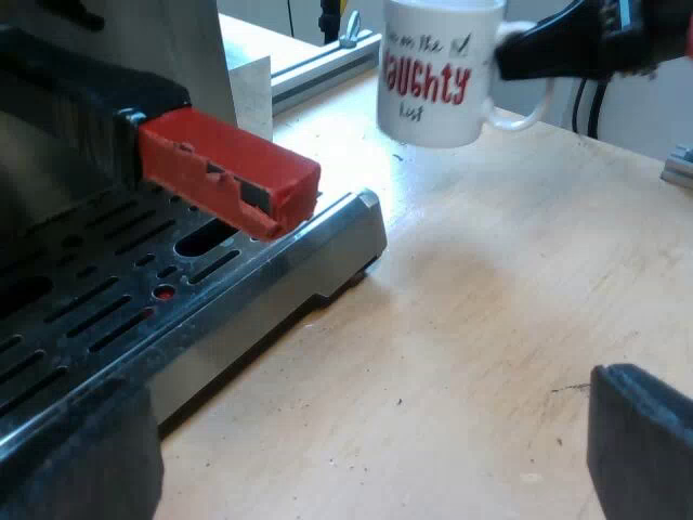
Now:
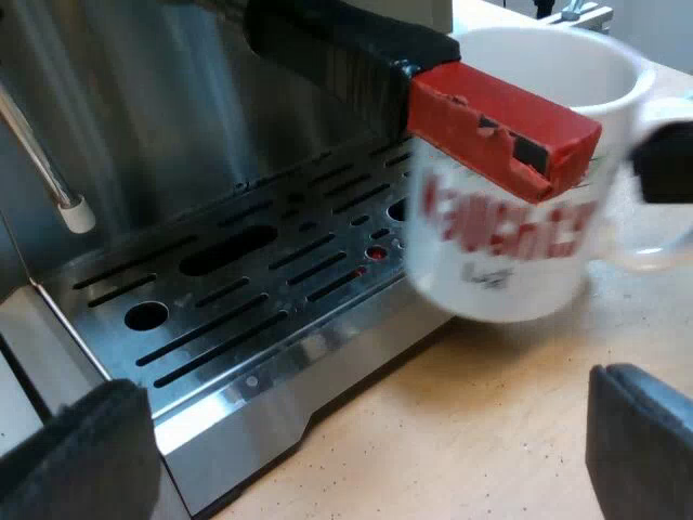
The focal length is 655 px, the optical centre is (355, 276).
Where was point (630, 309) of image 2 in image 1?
[418, 314]
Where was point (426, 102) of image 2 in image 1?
[156, 150]
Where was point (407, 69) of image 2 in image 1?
[132, 118]
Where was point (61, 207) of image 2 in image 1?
out of view
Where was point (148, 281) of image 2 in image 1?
out of view
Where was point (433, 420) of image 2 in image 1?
[241, 453]
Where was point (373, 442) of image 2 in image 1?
[179, 487]
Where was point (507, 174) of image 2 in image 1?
[240, 216]
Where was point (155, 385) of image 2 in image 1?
out of view
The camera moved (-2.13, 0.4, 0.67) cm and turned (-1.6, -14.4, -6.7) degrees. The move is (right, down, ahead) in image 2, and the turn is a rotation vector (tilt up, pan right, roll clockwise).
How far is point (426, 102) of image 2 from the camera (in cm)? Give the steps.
Same point in image 1: (156, 150)
Lens distortion: small
With the camera's turn undone = (156, 150) rotated by (1.6, 14.4, 6.7) degrees = (342, 124)
Parallax in x = 342 - 426 = -84 px
Pixels from centre = 342 - 355 = -13 px
Depth = (focal length · move right - pixels from centre · move ahead) / parallax = (655 · (-2.13) - (-13) · 0.67) / (-84) = (-1395.15 - (-8.71)) / (-84) = -1386.44 / (-84) = 16.5 cm
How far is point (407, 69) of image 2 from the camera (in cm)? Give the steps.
Same point in image 1: (132, 118)
Lens distortion: small
With the camera's turn undone = (132, 118) rotated by (1.6, 14.4, 6.7) degrees = (323, 92)
Parallax in x = 323 - 407 = -84 px
Pixels from centre = 323 - 355 = -32 px
Depth = (focal length · move right - pixels from centre · move ahead) / parallax = (655 · (-2.13) - (-32) · 0.67) / (-84) = (-1395.15 - (-21.44)) / (-84) = -1373.71 / (-84) = 16.4 cm
